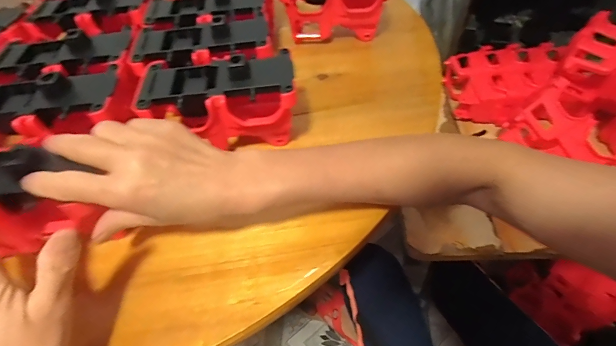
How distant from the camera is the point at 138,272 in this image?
0.973ft

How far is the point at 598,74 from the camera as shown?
0.517m

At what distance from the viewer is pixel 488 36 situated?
2.532 feet

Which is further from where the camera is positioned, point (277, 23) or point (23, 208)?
point (277, 23)

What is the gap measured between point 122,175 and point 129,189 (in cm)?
1.2

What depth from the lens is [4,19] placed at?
17.12 inches

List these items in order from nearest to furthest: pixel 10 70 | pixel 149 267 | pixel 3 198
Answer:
pixel 3 198, pixel 149 267, pixel 10 70

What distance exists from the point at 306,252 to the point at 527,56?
0.618 m

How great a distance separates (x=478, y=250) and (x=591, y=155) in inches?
8.81

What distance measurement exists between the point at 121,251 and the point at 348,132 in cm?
26.7

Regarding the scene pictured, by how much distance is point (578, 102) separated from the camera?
567 millimetres

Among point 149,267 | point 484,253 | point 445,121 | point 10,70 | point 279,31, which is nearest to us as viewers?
point 149,267

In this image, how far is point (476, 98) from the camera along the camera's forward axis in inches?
23.46

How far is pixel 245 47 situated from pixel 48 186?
228 mm

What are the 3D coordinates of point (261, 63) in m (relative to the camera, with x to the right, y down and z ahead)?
(-0.049, -0.115, 0.352)

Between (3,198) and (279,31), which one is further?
(279,31)

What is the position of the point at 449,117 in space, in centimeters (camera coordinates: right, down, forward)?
(27.8, -10.9, 65.6)

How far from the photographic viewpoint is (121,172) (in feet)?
0.741

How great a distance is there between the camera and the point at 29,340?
7.90 inches

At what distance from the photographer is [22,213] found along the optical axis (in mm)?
257

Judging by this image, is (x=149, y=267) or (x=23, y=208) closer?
(x=23, y=208)

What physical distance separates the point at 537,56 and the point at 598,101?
14.8 centimetres

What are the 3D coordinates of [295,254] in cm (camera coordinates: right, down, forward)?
(-1.1, 7.4, 30.1)
